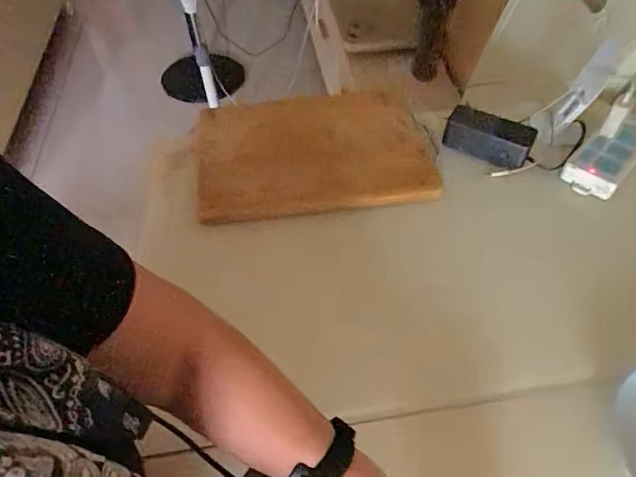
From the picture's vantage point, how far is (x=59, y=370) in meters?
0.19

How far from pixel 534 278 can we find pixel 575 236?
8.6cm

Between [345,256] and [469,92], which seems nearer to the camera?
[345,256]

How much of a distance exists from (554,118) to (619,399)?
1.475 ft

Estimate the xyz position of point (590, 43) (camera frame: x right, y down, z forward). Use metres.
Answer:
(0.483, -0.346, 0.819)

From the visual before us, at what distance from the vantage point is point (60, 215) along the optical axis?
0.25 metres

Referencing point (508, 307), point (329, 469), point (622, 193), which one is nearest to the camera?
point (329, 469)

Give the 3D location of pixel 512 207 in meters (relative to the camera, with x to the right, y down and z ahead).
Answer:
(0.298, -0.048, 0.704)

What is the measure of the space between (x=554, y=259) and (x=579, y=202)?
9.1 cm

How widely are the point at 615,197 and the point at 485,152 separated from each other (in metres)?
0.19

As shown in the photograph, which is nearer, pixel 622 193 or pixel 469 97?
pixel 622 193

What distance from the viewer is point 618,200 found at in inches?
25.86

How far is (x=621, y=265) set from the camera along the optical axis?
650mm

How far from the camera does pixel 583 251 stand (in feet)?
2.21

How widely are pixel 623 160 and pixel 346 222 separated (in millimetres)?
413

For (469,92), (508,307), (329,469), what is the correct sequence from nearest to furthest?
(329,469) → (508,307) → (469,92)

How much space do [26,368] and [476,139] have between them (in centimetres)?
66.4

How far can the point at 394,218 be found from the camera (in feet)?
2.30

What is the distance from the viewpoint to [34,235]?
24.4cm

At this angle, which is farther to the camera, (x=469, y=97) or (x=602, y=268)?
(x=469, y=97)

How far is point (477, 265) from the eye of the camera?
73.0 centimetres

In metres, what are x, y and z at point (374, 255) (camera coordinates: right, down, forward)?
(0.093, 0.029, 0.756)

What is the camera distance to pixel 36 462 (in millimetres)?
156
